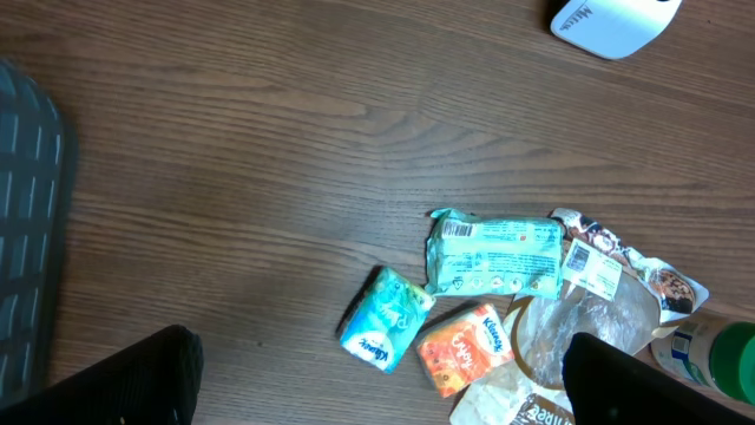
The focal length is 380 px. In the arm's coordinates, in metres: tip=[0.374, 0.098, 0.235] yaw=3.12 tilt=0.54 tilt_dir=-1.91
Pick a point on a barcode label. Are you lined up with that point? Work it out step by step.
Barcode label: pixel (457, 229)
Spot straight below the gripper: (326, 267)
Error right in the picture ≈ 0.109 m
Error up in the picture ≈ 0.033 m
Picture right, in the arm's axes = (cos(yaw), sin(yaw)) = (cos(3.12), sin(3.12)) = (-1.000, 0.022)
Picture up, in the arm's axes = (-sin(yaw), cos(yaw)) = (-0.022, -1.000)
Move = error right · picture right + error up · picture up = 0.109 · (-1.000, 0.022) + 0.033 · (-0.022, -1.000) = (-0.110, -0.031) m
Target = tip + move = (0.374, 0.098) + (-0.110, -0.031) = (0.264, 0.067) m
Length of the move = √((-0.110)² + (-0.031)²) = 0.114 m
Lined up (within 0.02 m)? 0.114 ≥ 0.02, so no
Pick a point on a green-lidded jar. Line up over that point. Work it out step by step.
Green-lidded jar: pixel (706, 353)
Spot straight below the gripper: (326, 267)
Error right in the picture ≈ 0.324 m
Error up in the picture ≈ -0.073 m
Picture right, in the arm's axes = (cos(yaw), sin(yaw)) = (cos(3.12), sin(3.12)) = (-1.000, 0.022)
Picture up, in the arm's axes = (-sin(yaw), cos(yaw)) = (-0.022, -1.000)
Move = error right · picture right + error up · picture up = 0.324 · (-1.000, 0.022) + (-0.073) · (-0.022, -1.000) = (-0.322, 0.080) m
Target = tip + move = (0.374, 0.098) + (-0.322, 0.080) = (0.052, 0.178) m
Length of the move = √((-0.322)² + 0.080²) = 0.332 m
Lined up already (within 0.02 m)? 0.332 ≥ 0.02, so no
